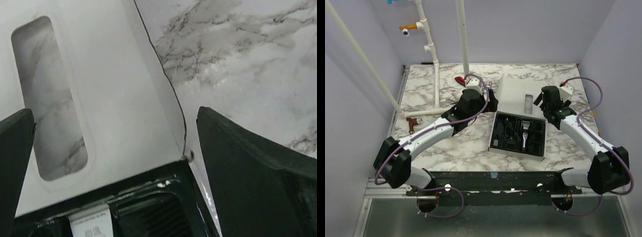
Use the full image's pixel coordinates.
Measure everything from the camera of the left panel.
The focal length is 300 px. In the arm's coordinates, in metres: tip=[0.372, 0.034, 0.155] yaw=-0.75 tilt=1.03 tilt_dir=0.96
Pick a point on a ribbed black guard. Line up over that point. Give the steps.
Ribbed black guard: pixel (158, 226)
Going straight down, the gripper lands at: (146, 117)
Error right in the picture ≈ 0.008 m
Error up in the picture ≈ -0.081 m
Picture right, in the arm's axes = (cos(yaw), sin(yaw)) = (cos(-0.75), sin(-0.75)) = (0.732, -0.682)
Picture up, in the arm's axes = (-sin(yaw), cos(yaw)) = (0.682, 0.732)
Move = error right * picture right + error up * picture up = 0.008 * (0.732, -0.682) + (-0.081) * (0.682, 0.732) = (-0.049, -0.065) m
Goal = tip + move = (0.372, 0.034) + (-0.049, -0.065) = (0.323, -0.031) m
Distance to move = sqrt((-0.049)^2 + (-0.065)^2) = 0.081 m
Lined up already (within 0.02 m)? 0.081 >= 0.02, so no
